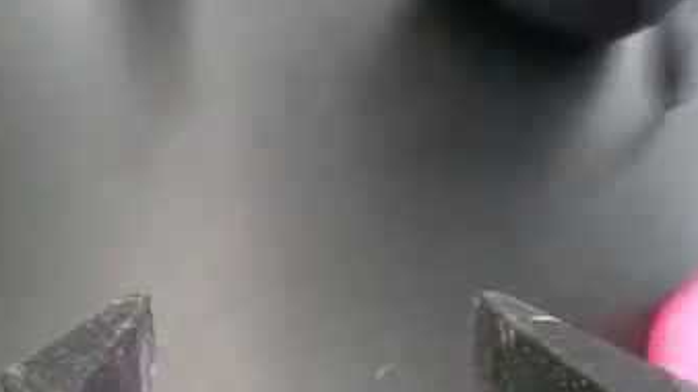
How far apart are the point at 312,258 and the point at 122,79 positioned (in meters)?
0.125

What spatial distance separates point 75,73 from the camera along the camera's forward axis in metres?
0.306

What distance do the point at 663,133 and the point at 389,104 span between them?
0.167 metres

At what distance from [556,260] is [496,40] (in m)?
0.143

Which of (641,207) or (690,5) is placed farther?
(690,5)

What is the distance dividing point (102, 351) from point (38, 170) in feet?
0.734

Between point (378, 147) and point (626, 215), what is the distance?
135 millimetres

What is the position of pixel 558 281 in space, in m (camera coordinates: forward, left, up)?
(0.332, -0.096, -0.041)

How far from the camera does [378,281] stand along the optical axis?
300mm

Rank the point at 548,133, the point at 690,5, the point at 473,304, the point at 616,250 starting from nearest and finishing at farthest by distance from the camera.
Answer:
the point at 473,304, the point at 616,250, the point at 548,133, the point at 690,5

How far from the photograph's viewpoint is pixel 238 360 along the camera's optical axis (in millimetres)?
260

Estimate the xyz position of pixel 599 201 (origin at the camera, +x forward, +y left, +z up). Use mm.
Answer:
(369, -127, -3)

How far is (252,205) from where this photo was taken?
0.981 feet

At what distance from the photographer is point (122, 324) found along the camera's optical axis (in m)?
0.087

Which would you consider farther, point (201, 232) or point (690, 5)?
point (690, 5)

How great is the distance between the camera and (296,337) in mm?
273

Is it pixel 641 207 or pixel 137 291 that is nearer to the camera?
pixel 137 291

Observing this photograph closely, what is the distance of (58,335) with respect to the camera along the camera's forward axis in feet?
0.791

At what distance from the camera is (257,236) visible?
11.48 inches

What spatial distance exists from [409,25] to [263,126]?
4.75 inches

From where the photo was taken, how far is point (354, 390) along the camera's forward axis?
270mm

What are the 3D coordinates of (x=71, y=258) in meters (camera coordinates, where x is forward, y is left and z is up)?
(0.258, 0.112, -0.025)

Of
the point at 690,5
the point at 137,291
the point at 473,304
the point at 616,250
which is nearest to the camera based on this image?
the point at 137,291
